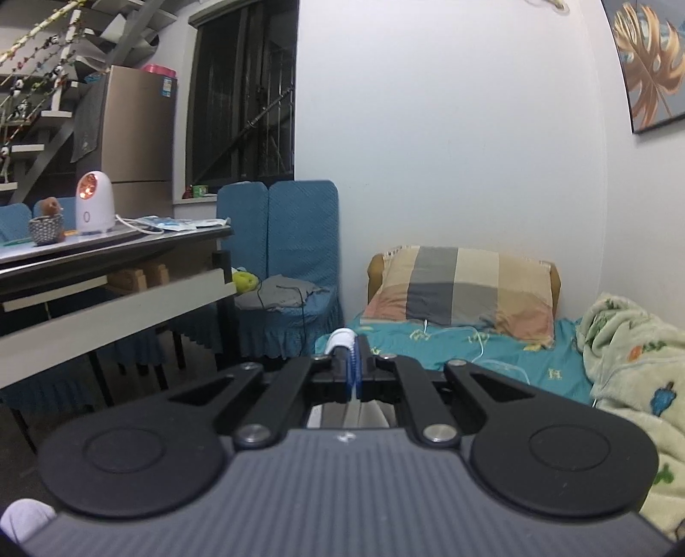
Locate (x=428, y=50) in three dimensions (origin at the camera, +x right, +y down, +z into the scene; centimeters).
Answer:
(38.2, -104.8, 126.4)

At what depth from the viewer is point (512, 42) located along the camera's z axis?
110.1 cm

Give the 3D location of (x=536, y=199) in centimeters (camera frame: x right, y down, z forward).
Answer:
(82.9, -30.0, 122.7)

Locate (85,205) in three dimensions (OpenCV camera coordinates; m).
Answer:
(-0.705, -0.165, 0.629)

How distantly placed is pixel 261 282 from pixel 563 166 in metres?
1.51

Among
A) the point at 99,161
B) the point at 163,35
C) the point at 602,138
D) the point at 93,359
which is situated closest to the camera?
the point at 93,359

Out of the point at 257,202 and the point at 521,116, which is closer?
the point at 521,116

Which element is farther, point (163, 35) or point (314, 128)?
point (163, 35)

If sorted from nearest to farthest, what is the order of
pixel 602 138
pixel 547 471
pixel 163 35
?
pixel 547 471
pixel 602 138
pixel 163 35

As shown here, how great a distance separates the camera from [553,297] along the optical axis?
112.3 cm

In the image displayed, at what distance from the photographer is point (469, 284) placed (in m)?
1.15

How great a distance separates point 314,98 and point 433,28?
2.387ft

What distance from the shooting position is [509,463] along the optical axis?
4.6 cm

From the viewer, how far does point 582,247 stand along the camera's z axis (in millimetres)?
1180

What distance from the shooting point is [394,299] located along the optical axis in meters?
1.21

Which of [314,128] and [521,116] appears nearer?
[521,116]

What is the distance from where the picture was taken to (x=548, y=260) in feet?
4.09

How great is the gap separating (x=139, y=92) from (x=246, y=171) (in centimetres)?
99.5

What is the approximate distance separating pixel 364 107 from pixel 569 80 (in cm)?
103.8

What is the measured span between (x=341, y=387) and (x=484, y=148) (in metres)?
1.44

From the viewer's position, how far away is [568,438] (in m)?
0.05

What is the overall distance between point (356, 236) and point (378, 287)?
320 mm

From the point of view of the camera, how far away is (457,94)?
4.156ft
